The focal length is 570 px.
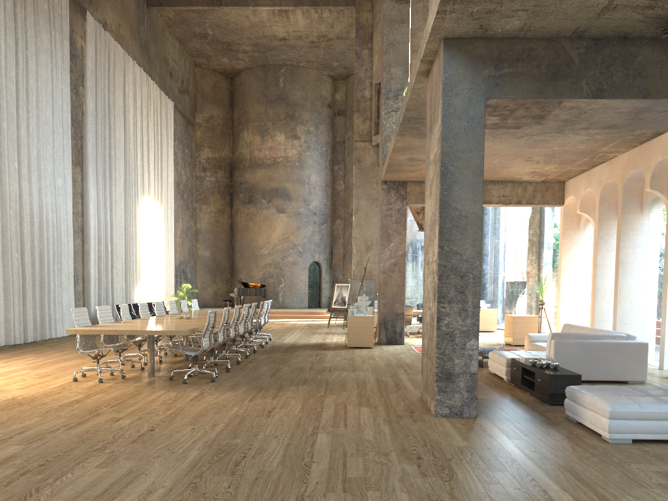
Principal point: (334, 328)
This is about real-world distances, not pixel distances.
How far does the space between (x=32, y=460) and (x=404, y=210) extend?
1059 cm

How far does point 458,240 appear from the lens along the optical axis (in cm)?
588

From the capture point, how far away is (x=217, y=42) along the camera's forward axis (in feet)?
78.7

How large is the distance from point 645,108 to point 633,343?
3.50 meters

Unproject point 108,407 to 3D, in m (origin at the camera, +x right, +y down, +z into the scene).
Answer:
(-2.49, 0.88, 6.33)

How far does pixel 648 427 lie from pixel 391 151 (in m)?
7.12

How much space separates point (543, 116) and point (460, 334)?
2.64m

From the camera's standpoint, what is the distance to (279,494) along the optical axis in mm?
3726

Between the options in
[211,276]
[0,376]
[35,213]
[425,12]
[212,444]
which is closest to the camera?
[212,444]

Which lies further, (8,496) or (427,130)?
(427,130)

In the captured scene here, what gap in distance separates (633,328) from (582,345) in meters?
3.19

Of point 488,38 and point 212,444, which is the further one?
point 488,38

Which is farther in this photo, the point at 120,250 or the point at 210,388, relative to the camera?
the point at 120,250

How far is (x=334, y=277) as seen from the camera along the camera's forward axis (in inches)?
1139

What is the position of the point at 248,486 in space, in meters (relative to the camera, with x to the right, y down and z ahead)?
(-0.57, 1.07, 3.85)

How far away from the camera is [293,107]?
26569 mm

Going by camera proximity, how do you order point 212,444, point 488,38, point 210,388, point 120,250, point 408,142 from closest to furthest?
point 212,444 < point 488,38 < point 210,388 < point 408,142 < point 120,250

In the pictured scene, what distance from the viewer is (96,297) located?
16.0m

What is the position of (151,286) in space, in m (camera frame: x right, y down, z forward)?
(-6.51, -1.50, 20.48)

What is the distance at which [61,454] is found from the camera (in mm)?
4554

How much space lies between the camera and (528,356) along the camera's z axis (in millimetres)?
8402

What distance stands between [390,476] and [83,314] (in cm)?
590

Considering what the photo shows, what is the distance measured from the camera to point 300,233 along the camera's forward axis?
27.1 metres
